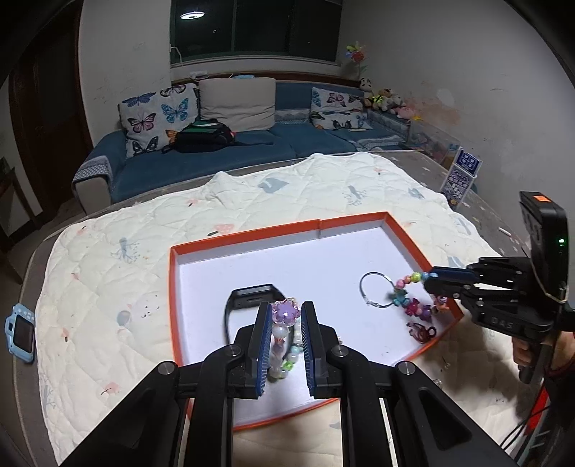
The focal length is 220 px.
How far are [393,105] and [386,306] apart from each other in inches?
89.79

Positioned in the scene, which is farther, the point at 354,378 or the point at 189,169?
the point at 189,169

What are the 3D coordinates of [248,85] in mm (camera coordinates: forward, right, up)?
(1341, -306, 1270)

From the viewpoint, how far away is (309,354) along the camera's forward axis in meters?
0.079

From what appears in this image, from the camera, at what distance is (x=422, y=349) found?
171 mm

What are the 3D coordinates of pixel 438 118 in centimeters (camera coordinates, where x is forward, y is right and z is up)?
(140.0, 137.4, 120.9)

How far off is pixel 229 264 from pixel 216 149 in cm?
123.3

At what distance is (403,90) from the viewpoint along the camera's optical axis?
1.562 m

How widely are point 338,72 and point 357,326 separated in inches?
124.94

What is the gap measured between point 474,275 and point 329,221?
7.52 inches

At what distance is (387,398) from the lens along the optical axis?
2.39 inches

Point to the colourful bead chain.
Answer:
(413, 305)

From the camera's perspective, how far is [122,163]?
3.507ft

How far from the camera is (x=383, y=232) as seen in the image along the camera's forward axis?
0.317m

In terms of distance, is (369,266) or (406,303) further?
(369,266)

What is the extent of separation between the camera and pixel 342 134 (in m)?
1.599

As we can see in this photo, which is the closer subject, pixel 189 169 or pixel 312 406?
pixel 312 406

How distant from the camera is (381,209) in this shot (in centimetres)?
34.8
